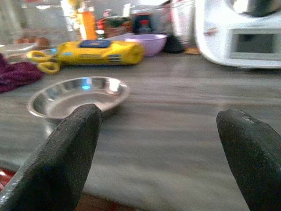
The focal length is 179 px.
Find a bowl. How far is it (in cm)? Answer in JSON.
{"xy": [74, 96], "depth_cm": 33.0}
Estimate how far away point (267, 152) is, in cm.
6.2
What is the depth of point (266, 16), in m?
0.44
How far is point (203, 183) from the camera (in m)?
0.17
